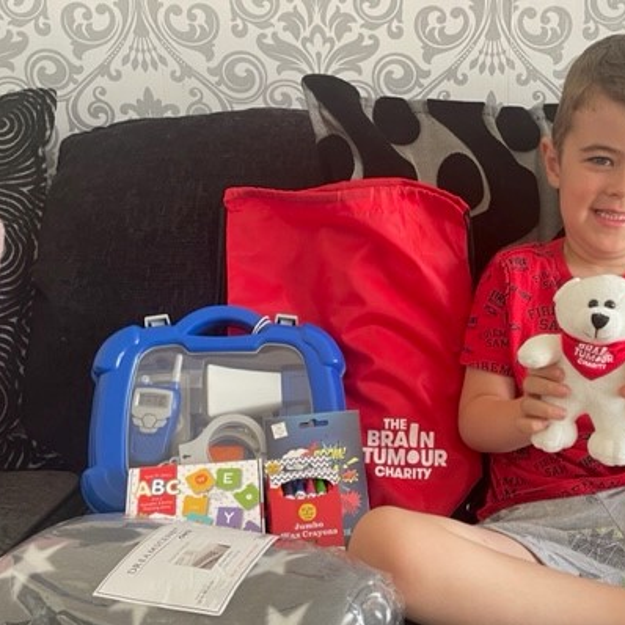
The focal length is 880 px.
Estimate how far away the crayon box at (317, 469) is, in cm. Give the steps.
Endpoints: (319, 413), (320, 544)
Actual size ~ 15.8 cm
Apparent size = sqrt((320 - 319)**2 + (544 - 413)**2) = 131 px
Distance = focal length * actual size / apparent size = 880 * 15.8 / 131 = 106.1 cm
